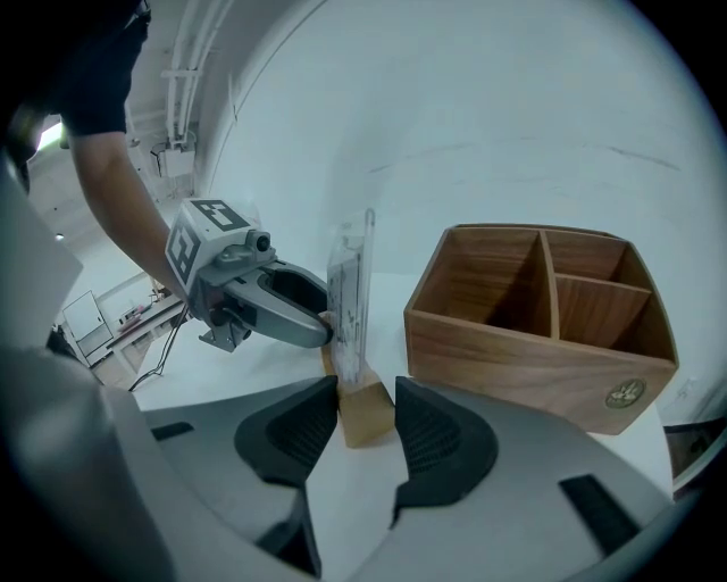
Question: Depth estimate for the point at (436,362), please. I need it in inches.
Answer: 4.8

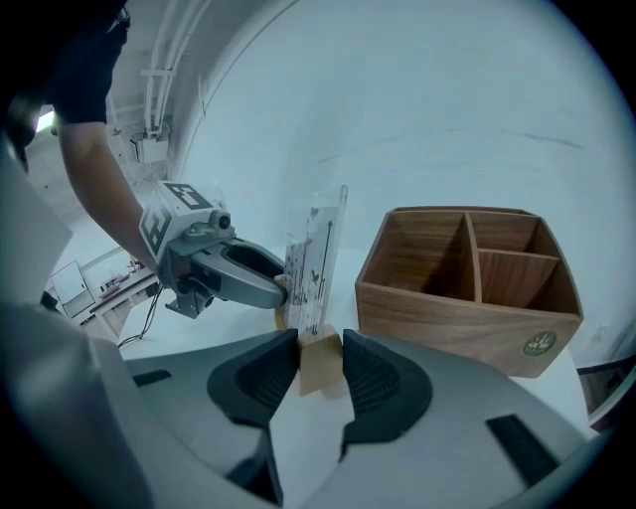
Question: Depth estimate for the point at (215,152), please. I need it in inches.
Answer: 41.0

